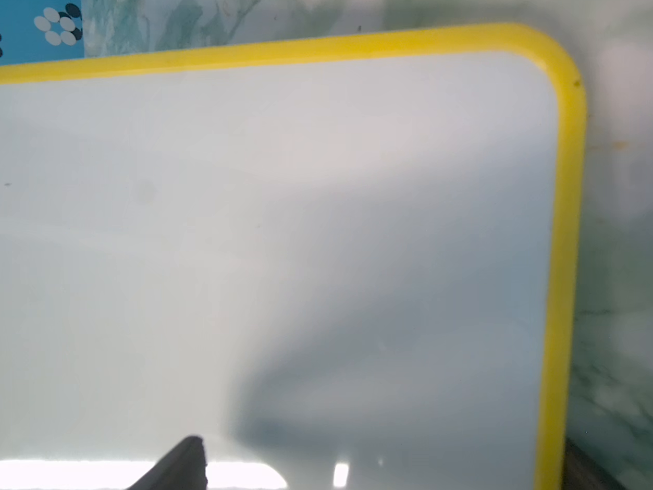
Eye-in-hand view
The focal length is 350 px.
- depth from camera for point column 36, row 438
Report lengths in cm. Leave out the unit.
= 12.4
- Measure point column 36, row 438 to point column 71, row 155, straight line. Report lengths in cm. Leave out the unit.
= 8.7
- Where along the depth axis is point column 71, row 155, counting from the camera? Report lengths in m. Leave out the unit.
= 0.114
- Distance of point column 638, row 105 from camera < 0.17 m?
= yes
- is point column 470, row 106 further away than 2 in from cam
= yes
